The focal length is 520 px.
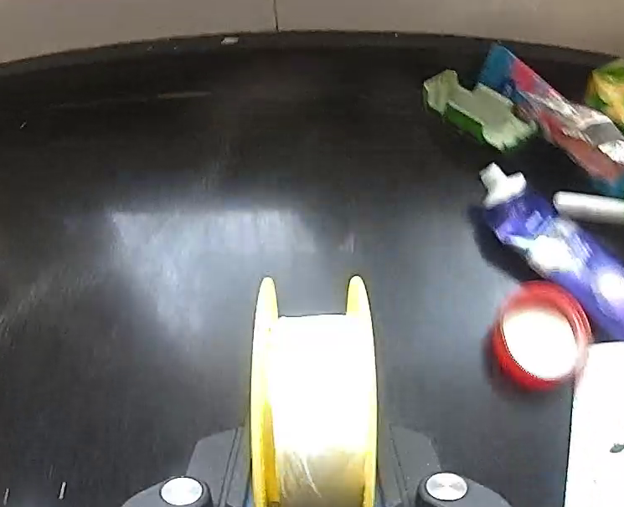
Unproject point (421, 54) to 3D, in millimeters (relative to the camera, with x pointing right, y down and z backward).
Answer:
(73, -132, -318)

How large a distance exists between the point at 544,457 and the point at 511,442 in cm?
1.9

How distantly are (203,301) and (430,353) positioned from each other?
0.390ft

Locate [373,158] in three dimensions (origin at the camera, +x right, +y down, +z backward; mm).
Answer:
(38, -59, -312)

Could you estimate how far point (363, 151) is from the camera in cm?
31.5

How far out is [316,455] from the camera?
0.287 ft

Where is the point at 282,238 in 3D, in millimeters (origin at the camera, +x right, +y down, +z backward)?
(-16, -9, -282)

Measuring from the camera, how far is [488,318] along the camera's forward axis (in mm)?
254

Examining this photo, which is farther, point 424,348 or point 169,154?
point 169,154

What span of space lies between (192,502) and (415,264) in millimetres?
214

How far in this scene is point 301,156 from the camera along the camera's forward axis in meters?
0.313

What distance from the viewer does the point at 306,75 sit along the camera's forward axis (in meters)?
0.335

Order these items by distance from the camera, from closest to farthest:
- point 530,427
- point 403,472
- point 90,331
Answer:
point 403,472, point 530,427, point 90,331

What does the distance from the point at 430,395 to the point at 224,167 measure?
180mm

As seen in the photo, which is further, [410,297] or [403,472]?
[410,297]

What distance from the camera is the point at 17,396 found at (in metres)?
0.235

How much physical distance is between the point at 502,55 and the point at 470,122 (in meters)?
0.056

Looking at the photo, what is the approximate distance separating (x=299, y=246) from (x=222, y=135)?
0.330ft

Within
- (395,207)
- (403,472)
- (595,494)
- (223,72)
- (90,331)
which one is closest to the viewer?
(403,472)

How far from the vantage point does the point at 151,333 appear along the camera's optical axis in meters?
0.254

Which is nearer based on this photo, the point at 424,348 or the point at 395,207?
the point at 424,348

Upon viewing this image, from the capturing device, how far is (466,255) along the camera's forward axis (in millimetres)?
274

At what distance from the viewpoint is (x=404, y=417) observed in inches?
9.02
